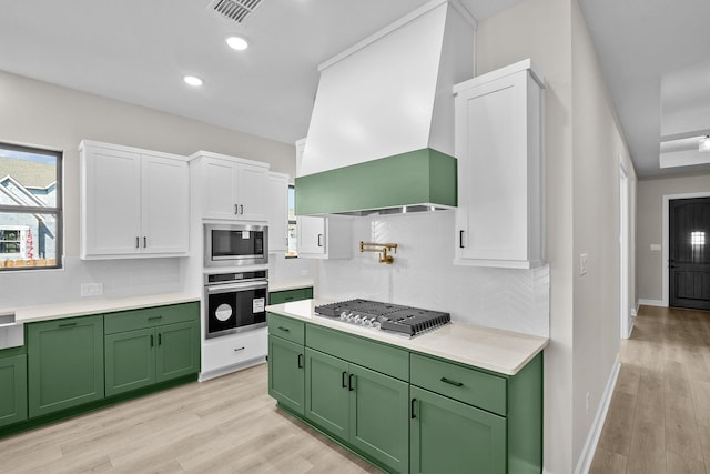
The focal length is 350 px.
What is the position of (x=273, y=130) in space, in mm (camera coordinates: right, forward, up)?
(-1064, 4590, 1389)

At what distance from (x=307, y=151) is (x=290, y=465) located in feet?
7.24

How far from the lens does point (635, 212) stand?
6219mm

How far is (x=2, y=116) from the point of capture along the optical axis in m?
3.02

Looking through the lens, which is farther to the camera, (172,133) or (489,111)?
(172,133)

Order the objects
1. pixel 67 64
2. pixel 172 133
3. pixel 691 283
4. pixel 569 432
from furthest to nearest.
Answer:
pixel 691 283 → pixel 172 133 → pixel 67 64 → pixel 569 432

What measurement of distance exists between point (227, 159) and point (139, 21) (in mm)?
1613

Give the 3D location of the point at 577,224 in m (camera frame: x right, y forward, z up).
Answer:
(1.30, 2.06, 0.07)

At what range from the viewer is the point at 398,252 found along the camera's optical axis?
2.80 m

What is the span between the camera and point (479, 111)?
201cm

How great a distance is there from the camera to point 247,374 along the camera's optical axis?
151 inches

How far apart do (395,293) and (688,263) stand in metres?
7.56

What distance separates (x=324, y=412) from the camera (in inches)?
98.1

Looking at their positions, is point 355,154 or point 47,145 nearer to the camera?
point 355,154

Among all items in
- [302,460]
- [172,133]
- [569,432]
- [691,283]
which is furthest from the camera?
[691,283]

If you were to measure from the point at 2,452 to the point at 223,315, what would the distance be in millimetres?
1811

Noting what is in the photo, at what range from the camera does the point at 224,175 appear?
3.82 meters

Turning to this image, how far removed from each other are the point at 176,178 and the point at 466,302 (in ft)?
10.4

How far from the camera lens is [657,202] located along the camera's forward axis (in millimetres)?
7246

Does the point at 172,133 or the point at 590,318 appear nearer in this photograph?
the point at 590,318

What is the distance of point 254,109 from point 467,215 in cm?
283

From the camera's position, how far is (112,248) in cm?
333

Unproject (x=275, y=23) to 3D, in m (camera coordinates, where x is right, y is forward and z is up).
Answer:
(-0.53, 2.37, 1.43)
